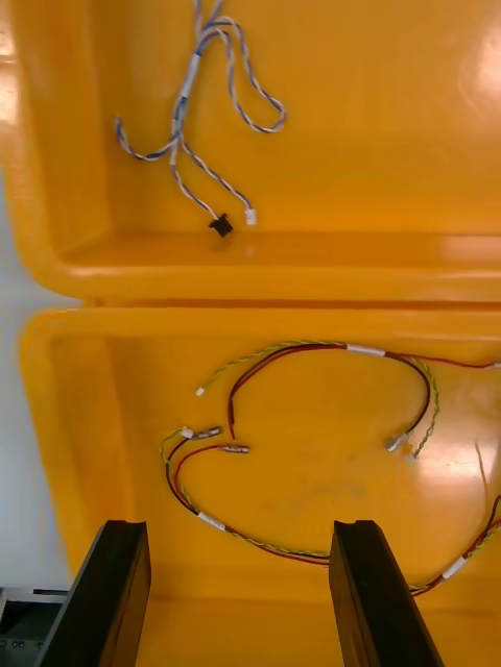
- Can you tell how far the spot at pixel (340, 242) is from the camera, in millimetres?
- 221 mm from the camera.
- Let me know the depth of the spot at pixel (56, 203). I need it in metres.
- Estimated at 0.177 m.
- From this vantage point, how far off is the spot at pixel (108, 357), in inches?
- Somewhere near 10.5 in.
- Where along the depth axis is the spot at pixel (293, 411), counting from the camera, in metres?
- Its depth is about 0.276 m.
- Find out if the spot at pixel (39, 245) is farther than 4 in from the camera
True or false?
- true
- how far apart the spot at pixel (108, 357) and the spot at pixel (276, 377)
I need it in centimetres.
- Close to 10.9 cm.
